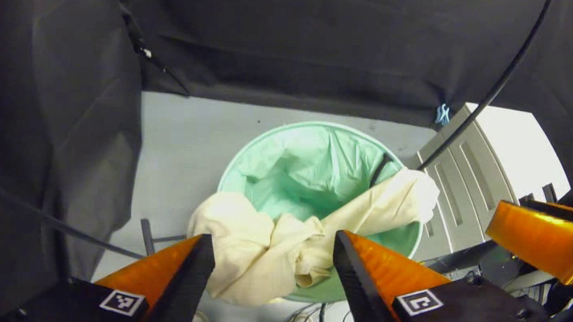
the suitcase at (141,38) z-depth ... not in view
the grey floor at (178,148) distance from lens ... 92.0 centimeters
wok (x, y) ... not in this picture
